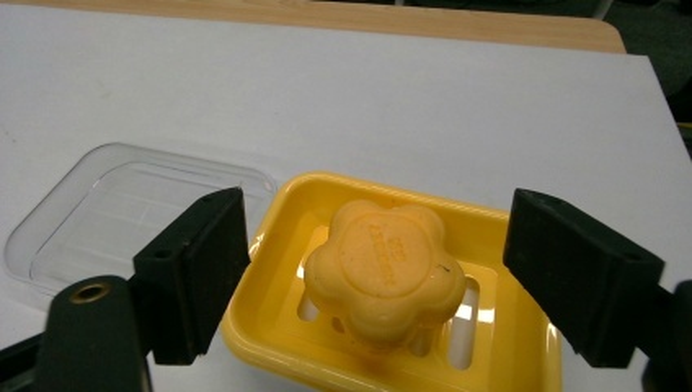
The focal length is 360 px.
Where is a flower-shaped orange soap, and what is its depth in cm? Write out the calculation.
Location: (385, 281)
Opposite edges: (331, 224), (448, 319)
Size in the image = sqrt((448 - 331)^2 + (319 - 224)^2) = 151 px
Actual size: about 5.9 cm
Distance from the camera = focal length * actual size / size in the image = 360 * 5.9 / 151 = 14.1 cm
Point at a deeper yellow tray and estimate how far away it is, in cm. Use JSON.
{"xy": [492, 351], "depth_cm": 15.2}
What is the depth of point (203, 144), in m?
0.25
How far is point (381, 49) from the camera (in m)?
0.30
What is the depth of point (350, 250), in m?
0.14
